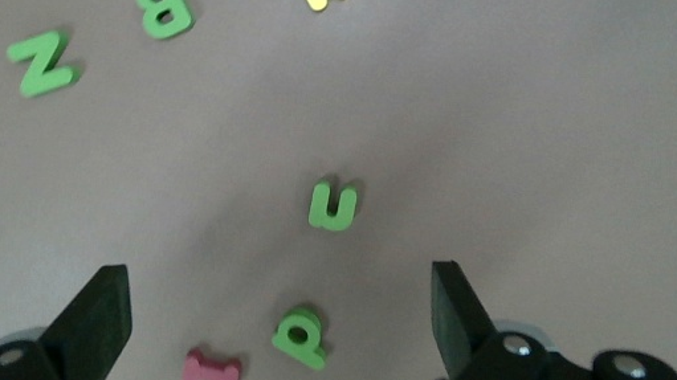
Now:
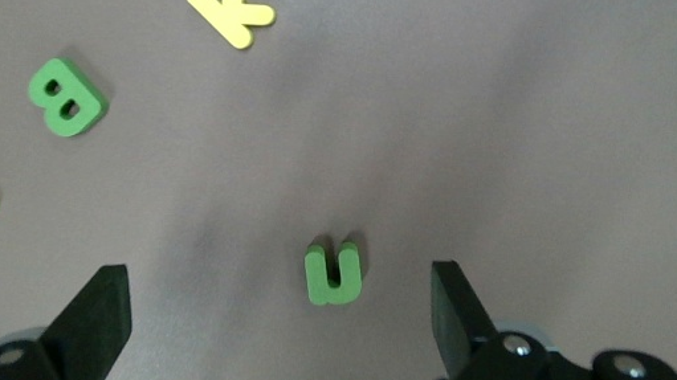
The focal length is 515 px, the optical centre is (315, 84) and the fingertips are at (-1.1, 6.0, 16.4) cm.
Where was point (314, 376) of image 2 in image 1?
[291, 281]
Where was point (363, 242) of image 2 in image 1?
[362, 189]
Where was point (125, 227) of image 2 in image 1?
[176, 123]
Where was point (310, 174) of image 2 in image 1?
[337, 124]
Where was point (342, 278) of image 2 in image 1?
[338, 211]
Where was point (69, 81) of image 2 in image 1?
out of view
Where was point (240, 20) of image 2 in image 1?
out of view
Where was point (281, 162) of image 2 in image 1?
[318, 108]
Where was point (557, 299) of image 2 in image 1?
[495, 274]
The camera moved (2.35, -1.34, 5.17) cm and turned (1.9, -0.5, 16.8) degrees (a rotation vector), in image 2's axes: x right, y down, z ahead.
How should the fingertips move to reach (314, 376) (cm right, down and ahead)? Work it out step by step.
In image 1: (291, 281)
Lens distortion: small
Corrected for the turn = (291, 281) rotated by (-1.9, 0.5, -16.8) degrees = (356, 298)
Parallax in y = 298 - 376 = -78 px
Pixels from centre = 298 - 84 = 214 px
Depth = (focal length · move down - pixels from centre · move ahead) / parallax = (515 · (-1.34) - 214 · 5.17) / (-78) = (-690.1 - 1106.38) / (-78) = -1796.48 / (-78) = 23.0 cm
Right of the camera ≈ 0.0 cm
Down from the camera ≈ 13.2 cm
Offset = (right, down, depth) - fingertips = (0.0, 13.2, 23.0) - (-1.1, 6.0, 16.4) = (1.1, 7.2, 6.6) cm
Between the fingers? no
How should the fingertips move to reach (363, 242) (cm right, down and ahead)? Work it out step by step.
In image 1: (362, 189)
Lens distortion: small
Corrected for the turn = (362, 189) rotated by (-1.9, 0.5, -16.8) degrees = (398, 188)
Parallax in y = 188 - 242 = -54 px
Pixels from centre = 188 - 84 = 104 px
Depth = (focal length · move down - pixels from centre · move ahead) / parallax = (515 · (-1.34) - 104 · 5.17) / (-54) = (-690.1 - 537.68) / (-54) = -1227.78 / (-54) = 22.7 cm
Right of the camera = (x - centre x) · depth / focal length = (363 - 315) · 22.7 / 515 = 2.1 cm
Down from the camera = (y - centre y) · depth / focal length = (242 - 84) · 22.7 / 515 = 7.0 cm
Offset = (right, down, depth) - fingertips = (2.1, 7.0, 22.7) - (-1.1, 6.0, 16.4) = (3.2, 1.0, 6.3) cm
Between the fingers? no
